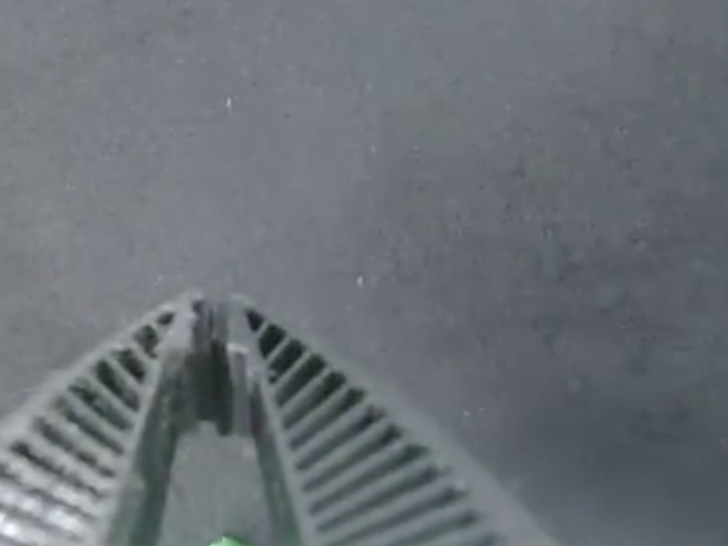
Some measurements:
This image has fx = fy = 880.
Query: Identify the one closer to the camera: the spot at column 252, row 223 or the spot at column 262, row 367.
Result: spot at column 262, row 367
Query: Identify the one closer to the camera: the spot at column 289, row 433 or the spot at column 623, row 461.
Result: spot at column 289, row 433
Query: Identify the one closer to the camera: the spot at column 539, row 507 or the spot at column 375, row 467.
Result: spot at column 375, row 467
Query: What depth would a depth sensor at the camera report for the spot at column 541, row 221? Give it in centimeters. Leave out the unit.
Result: 17.2
